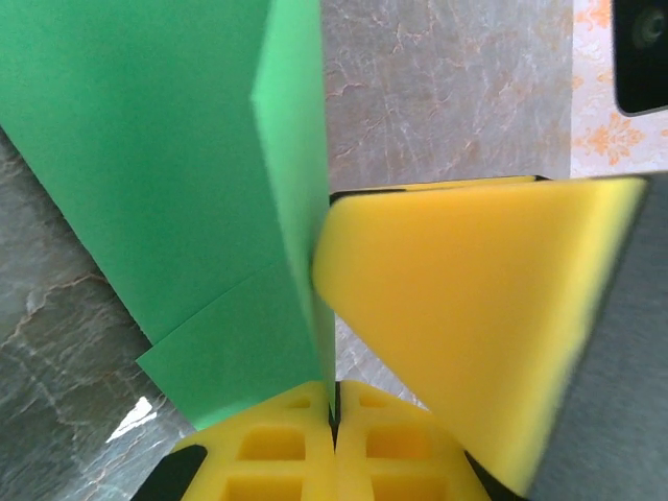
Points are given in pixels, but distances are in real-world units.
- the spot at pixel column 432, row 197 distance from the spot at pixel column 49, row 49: 73 mm
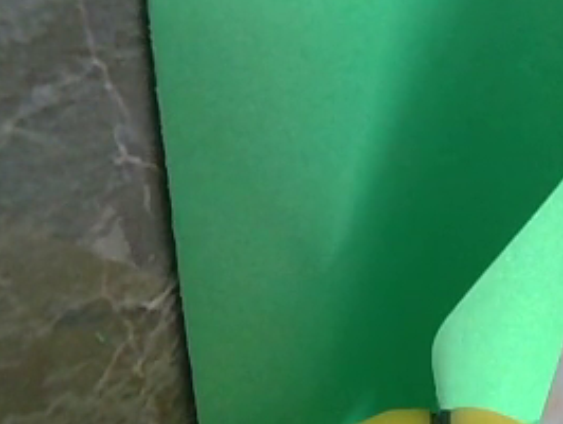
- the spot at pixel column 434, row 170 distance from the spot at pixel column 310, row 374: 26 mm
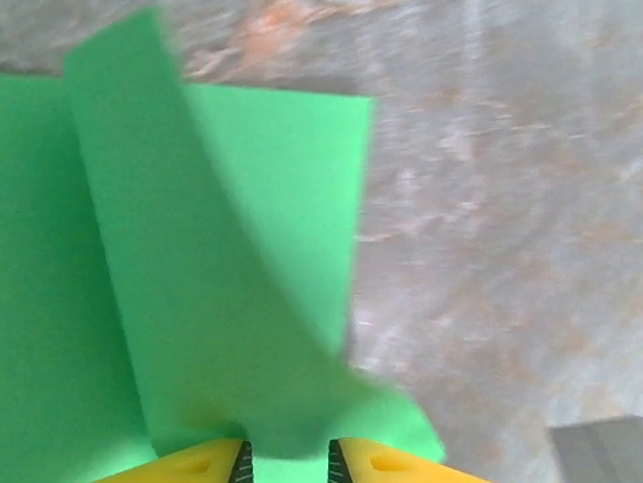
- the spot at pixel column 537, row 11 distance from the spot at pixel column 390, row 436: 123 mm
